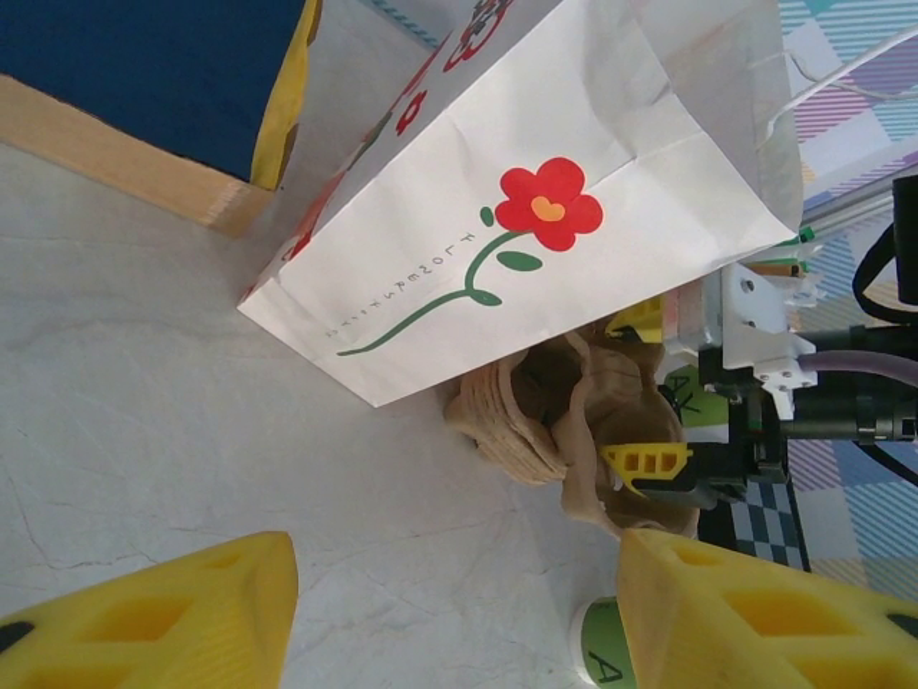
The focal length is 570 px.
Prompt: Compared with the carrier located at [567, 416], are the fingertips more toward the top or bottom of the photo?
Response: Bottom

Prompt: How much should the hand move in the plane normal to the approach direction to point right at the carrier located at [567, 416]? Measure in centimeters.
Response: 6.9 cm to the right; 11.3 cm down

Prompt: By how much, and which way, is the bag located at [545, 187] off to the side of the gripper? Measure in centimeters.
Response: 3.4 cm to the right

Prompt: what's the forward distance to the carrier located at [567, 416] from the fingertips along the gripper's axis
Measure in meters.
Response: 0.215 m

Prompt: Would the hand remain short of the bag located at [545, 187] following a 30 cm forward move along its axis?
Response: No

